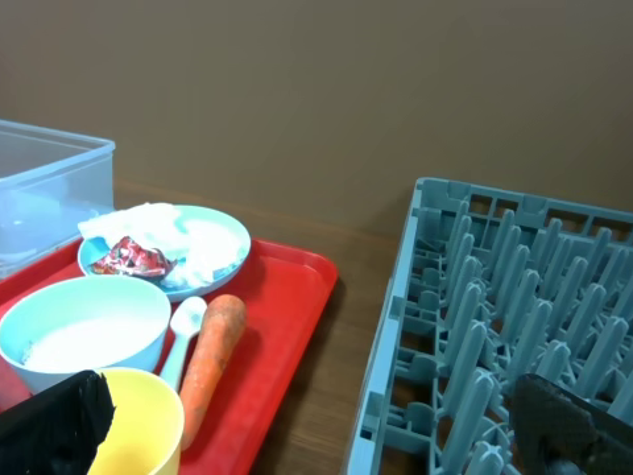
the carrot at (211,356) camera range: 32.4 centimeters
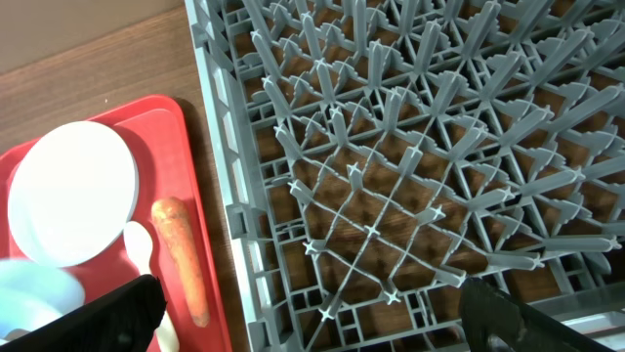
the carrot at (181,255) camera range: 34.2 centimeters
